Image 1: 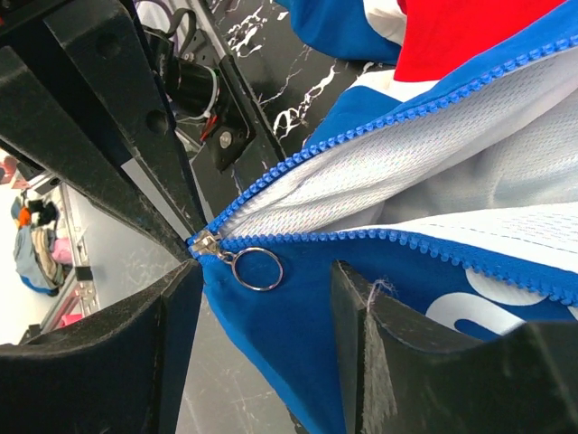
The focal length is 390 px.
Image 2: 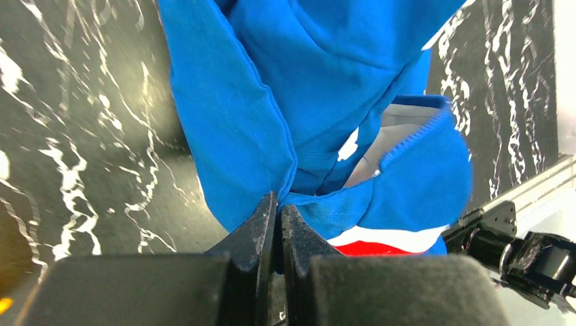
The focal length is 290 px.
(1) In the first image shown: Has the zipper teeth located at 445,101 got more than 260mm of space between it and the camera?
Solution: No.
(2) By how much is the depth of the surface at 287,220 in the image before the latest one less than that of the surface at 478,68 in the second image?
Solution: 268mm.
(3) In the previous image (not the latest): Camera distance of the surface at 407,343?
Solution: Roughly 66mm.
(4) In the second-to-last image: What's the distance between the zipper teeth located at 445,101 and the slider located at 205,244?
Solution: Roughly 104mm.
